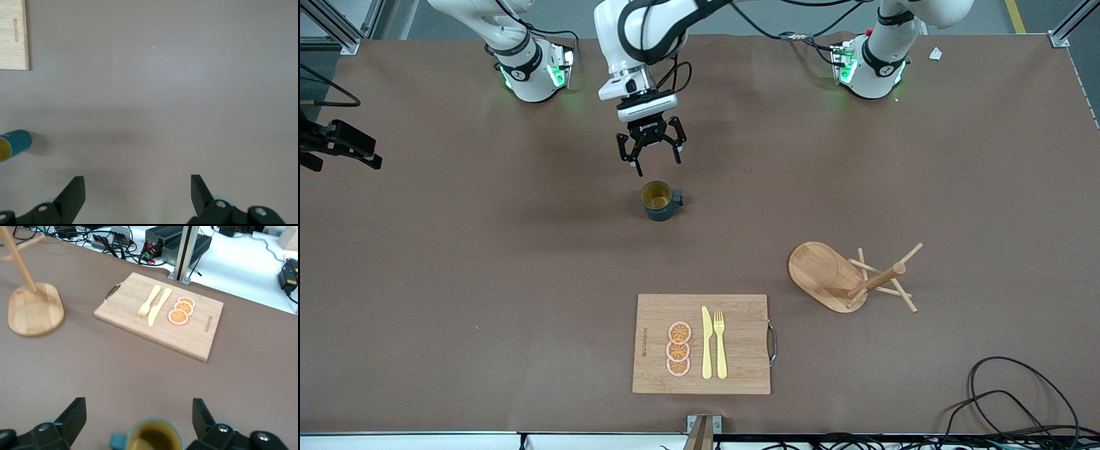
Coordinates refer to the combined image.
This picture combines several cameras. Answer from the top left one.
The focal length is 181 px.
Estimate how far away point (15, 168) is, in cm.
64.9
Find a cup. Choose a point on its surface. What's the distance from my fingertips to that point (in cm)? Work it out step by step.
Where the fingertips would meet: pixel (138, 178), depth ≈ 16.4 cm
Cup: pixel (14, 144), depth ≈ 54.3 cm
Ahead = object depth - fingertip depth = 54.3 - 16.4 = 37.9 cm
Right of the fingertips ≈ -40.2 cm
Down from the fingertips ≈ 3.7 cm
Total distance = sqrt(ahead^2 + right^2 + down^2) = sqrt(37.9^2 + (-40.2)^2 + 3.7^2) = 55.4 cm
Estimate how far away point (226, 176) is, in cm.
65.7
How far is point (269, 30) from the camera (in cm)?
58.1
